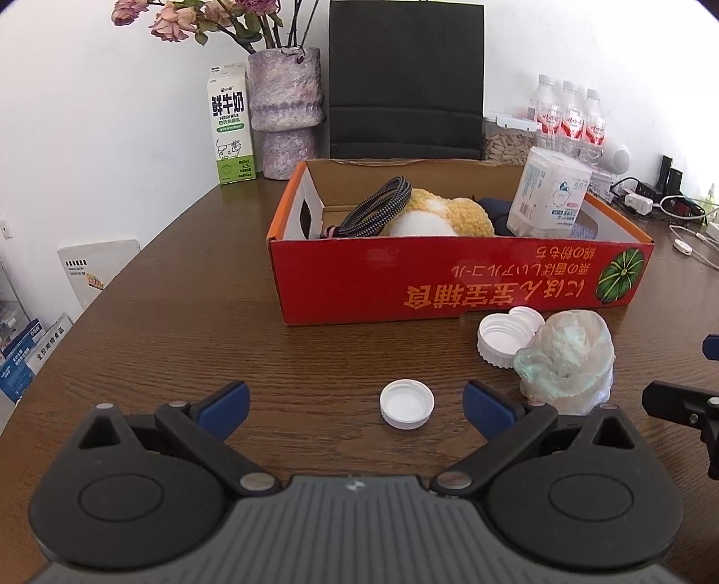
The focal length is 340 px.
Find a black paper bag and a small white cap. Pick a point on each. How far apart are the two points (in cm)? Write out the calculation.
Black paper bag: pixel (405, 81), depth ≈ 45.2 cm
Small white cap: pixel (407, 403), depth ≈ 17.8 cm
Gap across the image ≈ 41.2 cm
Depth gap = 45.2 - 17.8 = 27.4 cm
Distance = sqrt(gap across the image^2 + depth gap^2) = sqrt(41.2^2 + 27.4^2) = 49.5 cm
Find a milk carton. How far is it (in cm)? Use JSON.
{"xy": [232, 126], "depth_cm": 51.8}
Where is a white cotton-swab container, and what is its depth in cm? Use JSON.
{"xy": [548, 198], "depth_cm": 24.1}
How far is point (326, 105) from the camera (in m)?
0.53
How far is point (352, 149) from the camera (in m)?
0.52
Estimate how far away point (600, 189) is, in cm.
48.1
